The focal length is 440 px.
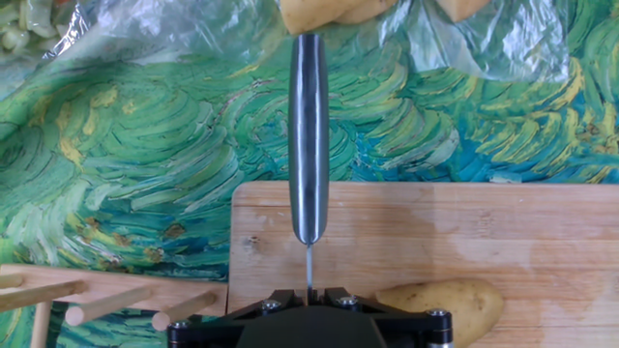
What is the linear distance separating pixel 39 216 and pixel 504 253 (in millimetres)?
326

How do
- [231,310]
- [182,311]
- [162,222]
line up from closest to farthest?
1. [182,311]
2. [231,310]
3. [162,222]

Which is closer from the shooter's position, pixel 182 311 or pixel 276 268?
pixel 182 311

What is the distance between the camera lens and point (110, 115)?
12.74 inches

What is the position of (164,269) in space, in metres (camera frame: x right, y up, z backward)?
(-0.105, -0.062, -0.310)

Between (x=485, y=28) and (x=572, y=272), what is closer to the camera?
(x=572, y=272)

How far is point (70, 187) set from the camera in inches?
12.45

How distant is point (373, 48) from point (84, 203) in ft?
0.788

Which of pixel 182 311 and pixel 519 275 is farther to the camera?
pixel 519 275

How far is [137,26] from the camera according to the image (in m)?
0.301

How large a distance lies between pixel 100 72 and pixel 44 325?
17.9cm

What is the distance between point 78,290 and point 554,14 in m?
0.397

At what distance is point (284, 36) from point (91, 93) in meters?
0.146

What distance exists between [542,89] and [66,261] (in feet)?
1.211

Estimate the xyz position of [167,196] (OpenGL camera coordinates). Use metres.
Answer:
(-0.105, -0.011, -0.315)

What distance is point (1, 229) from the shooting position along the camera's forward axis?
0.311 metres

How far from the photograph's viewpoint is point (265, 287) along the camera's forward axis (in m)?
0.293

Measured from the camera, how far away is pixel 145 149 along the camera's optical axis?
0.320 metres

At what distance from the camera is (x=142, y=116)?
32.4 centimetres

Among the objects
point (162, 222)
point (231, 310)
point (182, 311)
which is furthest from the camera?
point (162, 222)

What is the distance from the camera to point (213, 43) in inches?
12.53

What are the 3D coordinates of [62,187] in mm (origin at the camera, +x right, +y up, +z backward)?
(-181, -4, -316)

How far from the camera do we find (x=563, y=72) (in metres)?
0.331
